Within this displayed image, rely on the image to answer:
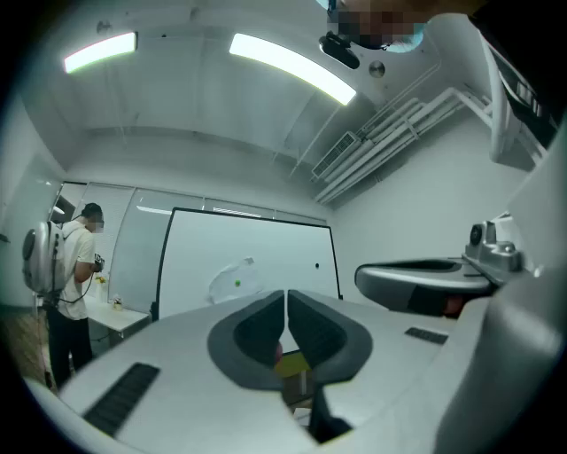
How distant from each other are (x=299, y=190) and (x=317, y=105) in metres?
1.496

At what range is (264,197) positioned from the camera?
2.188 metres

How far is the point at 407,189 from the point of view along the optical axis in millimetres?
1482

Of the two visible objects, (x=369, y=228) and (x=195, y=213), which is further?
(x=369, y=228)

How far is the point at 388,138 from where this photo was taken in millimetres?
1280

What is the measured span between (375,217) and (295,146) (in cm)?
179.8

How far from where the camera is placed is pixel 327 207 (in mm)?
2752

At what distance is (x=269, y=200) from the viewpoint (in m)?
2.213

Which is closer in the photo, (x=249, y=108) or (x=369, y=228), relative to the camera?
(x=249, y=108)

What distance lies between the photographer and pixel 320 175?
2092 mm

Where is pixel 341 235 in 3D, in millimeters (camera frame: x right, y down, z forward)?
(1130, 181, 2536)

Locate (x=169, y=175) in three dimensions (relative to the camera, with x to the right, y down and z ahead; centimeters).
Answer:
(-174.6, -77.9, 159.0)

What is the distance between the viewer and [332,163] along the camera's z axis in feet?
6.028

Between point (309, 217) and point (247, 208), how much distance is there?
1.145m

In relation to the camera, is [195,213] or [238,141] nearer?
[195,213]

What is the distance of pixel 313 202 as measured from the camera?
2629mm

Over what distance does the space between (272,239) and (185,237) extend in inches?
21.12

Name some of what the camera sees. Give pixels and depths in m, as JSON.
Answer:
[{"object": "paper", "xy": [231, 280], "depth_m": 0.688}]
